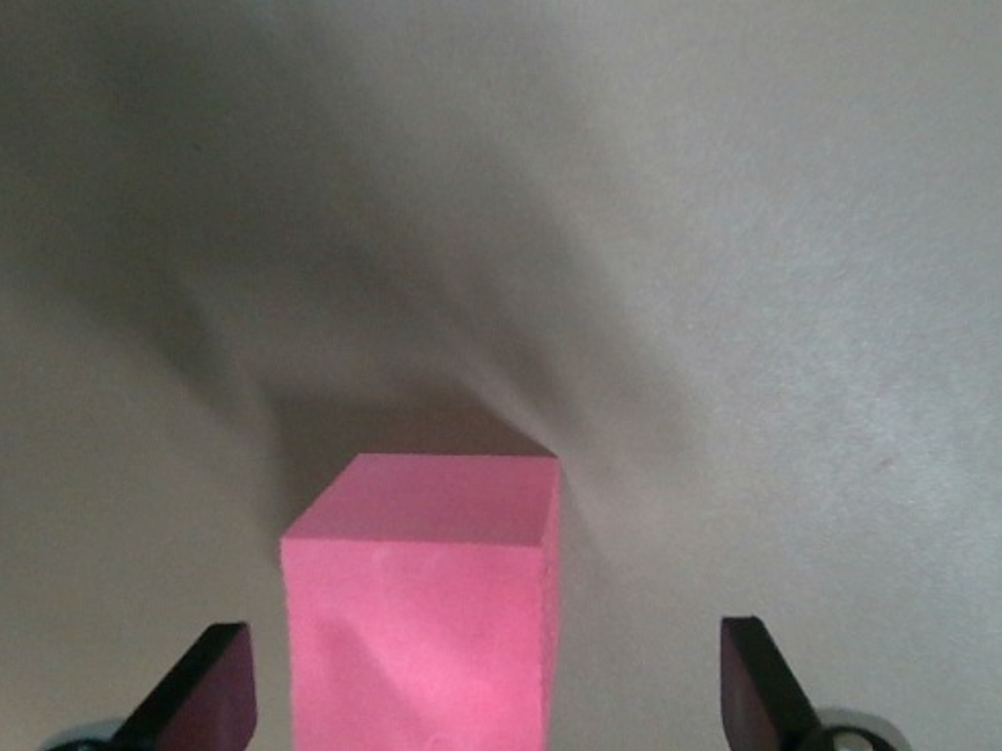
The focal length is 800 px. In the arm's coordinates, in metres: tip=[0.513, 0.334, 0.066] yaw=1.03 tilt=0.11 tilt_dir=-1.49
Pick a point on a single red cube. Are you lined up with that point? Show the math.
Single red cube: pixel (424, 639)
Spot straight below the gripper: (495, 600)
Offset right in the picture ~ -0.016 m
Offset up in the picture ~ -0.010 m
Picture right, in the arm's axes = (cos(yaw), sin(yaw)) = (cos(1.03), sin(1.03)) = (0.515, 0.857)
Picture up, in the arm's axes = (-sin(yaw), cos(yaw)) = (-0.857, 0.515)
Move = offset right * picture right + offset up * picture up = -0.016 * (0.515, 0.857) + (-0.010) * (-0.857, 0.515) = (0.000, -0.019) m
Target = tip + move = (0.513, 0.334) + (0.000, -0.019) = (0.513, 0.315) m
Distance to move = sqrt(0.000**2 + (-0.019)**2) = 0.019 m
Lined up (within 0.02 m)? 0.019 < 0.02, so yes
